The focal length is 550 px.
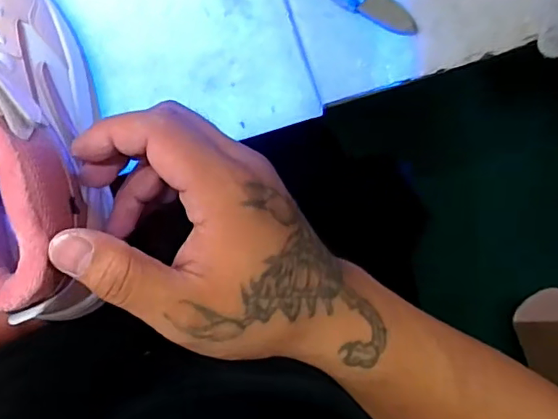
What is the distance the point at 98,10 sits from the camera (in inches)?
13.57

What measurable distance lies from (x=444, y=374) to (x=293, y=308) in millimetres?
90

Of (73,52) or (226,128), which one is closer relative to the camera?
(73,52)

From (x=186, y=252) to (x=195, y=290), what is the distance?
21 millimetres

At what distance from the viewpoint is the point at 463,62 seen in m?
0.395

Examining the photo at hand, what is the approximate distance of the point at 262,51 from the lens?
0.368m

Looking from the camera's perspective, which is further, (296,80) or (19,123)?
(296,80)

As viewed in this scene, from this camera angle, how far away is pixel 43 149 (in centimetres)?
22.5

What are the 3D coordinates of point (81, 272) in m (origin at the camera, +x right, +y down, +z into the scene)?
(-0.081, 0.025, 0.215)

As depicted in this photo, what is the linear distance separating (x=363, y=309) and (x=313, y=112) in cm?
15.6

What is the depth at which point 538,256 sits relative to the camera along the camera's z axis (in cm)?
123.8

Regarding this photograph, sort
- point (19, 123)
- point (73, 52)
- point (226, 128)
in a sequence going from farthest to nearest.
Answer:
1. point (226, 128)
2. point (73, 52)
3. point (19, 123)

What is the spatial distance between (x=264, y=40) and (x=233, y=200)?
0.183 metres

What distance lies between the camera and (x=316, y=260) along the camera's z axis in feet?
0.839

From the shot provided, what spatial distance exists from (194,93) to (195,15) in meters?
0.052

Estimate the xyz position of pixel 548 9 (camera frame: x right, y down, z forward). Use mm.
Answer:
(180, -138, 395)

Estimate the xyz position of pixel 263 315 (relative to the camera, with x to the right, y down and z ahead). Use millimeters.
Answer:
(-8, 44, 238)

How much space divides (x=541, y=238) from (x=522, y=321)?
0.606 feet

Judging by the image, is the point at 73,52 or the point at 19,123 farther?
the point at 73,52

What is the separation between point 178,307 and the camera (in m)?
0.224

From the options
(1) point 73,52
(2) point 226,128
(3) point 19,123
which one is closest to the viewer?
(3) point 19,123

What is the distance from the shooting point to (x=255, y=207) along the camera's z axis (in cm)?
22.9

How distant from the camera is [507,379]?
0.311 m
